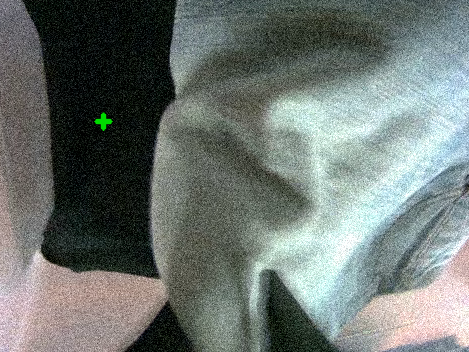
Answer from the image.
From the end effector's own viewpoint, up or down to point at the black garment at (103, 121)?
up
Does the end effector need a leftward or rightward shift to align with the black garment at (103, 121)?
left
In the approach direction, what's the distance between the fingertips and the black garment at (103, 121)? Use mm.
104
